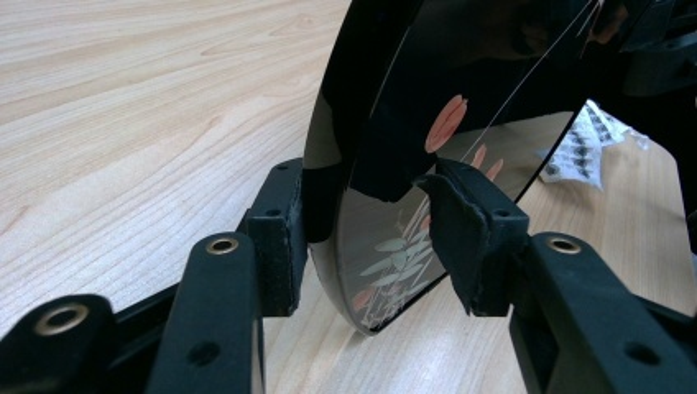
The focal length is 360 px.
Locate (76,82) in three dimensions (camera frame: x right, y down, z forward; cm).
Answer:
(-16.8, -7.1, 21.9)

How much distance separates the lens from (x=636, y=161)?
1.306 ft

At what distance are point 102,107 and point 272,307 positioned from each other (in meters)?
0.202

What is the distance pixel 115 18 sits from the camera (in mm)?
271

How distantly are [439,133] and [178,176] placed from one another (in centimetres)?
15.8

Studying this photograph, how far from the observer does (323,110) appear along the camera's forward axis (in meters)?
0.076

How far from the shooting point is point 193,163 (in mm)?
208

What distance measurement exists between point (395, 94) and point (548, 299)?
4.8cm

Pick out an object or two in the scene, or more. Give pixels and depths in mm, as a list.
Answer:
- tray [395, 105]: 77 mm

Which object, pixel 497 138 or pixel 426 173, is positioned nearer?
pixel 426 173

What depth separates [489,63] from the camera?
0.317 ft

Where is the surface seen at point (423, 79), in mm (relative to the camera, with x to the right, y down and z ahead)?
(17, -26, 79)

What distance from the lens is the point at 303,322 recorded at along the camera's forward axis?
17.0 centimetres

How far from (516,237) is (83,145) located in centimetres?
21.9

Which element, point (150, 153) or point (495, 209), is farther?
point (150, 153)

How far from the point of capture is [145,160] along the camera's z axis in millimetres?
200

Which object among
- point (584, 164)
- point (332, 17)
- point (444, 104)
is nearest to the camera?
point (444, 104)

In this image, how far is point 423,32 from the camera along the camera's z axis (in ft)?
0.232
